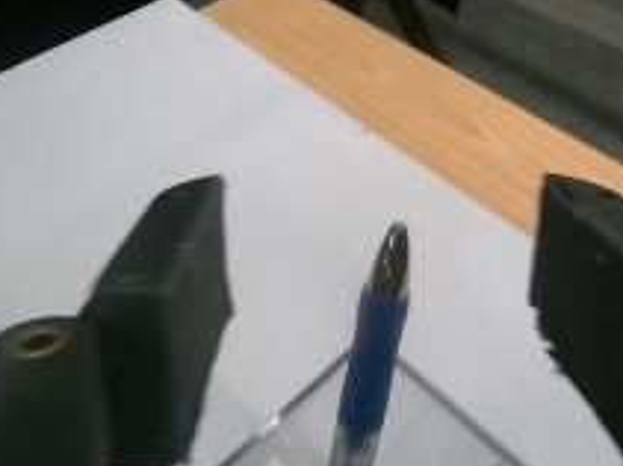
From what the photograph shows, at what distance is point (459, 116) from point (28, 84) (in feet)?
0.890

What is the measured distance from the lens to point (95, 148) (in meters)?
0.361

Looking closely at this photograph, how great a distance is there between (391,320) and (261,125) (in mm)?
240

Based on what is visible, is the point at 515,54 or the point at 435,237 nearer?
the point at 435,237

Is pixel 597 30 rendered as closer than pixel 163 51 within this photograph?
No

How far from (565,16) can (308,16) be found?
1291 millimetres

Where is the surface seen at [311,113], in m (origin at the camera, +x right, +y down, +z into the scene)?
(0.000, -0.071, 0.375)

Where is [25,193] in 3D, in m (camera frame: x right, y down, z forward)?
(-0.151, -0.021, 0.341)

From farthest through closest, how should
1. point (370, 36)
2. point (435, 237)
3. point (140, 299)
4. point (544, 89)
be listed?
point (544, 89), point (370, 36), point (435, 237), point (140, 299)

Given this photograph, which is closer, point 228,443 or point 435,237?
point 228,443

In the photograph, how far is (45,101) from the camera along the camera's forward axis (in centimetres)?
38.8

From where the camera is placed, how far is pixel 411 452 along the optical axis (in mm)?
161

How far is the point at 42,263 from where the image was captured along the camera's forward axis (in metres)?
0.311

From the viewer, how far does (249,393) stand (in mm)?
268

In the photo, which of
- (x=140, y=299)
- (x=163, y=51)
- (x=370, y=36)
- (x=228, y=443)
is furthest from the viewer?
(x=370, y=36)

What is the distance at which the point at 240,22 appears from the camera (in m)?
0.469

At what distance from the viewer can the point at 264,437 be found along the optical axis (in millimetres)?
153

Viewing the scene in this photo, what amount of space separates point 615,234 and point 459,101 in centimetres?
34.2

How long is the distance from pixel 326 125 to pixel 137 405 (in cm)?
30.8

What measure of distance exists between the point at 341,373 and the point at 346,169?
0.198m

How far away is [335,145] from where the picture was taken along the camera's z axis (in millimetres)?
358

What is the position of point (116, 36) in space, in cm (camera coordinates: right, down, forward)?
(-13.2, -13.3, 42.8)

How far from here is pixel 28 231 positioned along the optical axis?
324 millimetres
